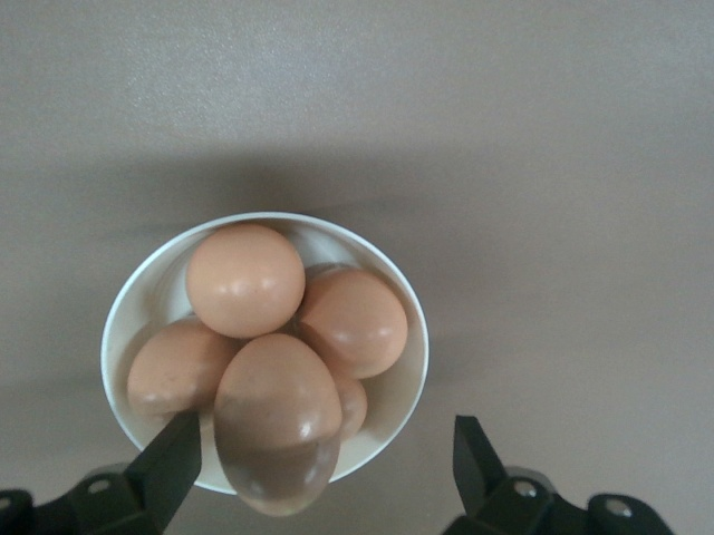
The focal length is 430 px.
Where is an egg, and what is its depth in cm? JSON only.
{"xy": [243, 272], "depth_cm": 14.2}
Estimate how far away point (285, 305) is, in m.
0.15
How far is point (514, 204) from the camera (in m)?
0.20
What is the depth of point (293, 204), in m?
0.19
